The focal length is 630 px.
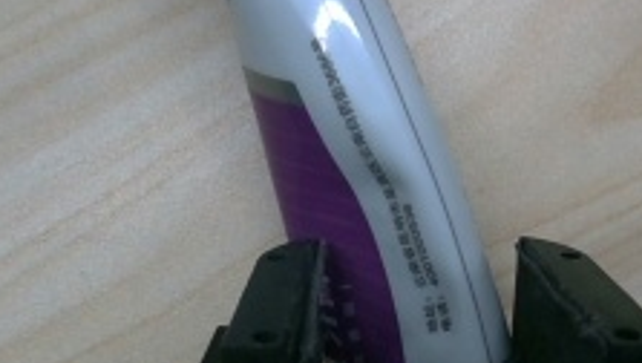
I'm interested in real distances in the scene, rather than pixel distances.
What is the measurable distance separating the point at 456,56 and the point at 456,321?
60 millimetres

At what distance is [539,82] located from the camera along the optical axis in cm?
12.3

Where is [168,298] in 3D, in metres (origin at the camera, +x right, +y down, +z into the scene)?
(-0.029, 0.023, 0.122)

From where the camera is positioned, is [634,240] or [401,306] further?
[634,240]

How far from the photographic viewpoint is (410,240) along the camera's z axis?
0.273ft

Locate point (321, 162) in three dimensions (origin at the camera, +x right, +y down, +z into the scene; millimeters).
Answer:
(0, -2, 87)

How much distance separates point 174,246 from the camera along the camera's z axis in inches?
4.84

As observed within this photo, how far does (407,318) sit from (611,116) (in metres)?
0.067

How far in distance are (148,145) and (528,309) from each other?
7.8cm

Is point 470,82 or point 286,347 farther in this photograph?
point 470,82

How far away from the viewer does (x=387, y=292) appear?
8.5 centimetres

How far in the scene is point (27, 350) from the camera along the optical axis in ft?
0.401

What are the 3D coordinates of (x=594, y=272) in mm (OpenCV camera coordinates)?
(37, 12, 80)

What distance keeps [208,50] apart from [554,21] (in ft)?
0.223

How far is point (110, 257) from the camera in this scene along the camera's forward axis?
0.405 feet

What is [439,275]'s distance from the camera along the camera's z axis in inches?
3.27

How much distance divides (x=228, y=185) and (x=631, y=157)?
3.12 inches

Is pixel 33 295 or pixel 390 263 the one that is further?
pixel 33 295

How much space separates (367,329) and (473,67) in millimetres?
61

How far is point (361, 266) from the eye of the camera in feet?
0.285

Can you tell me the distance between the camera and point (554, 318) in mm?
76
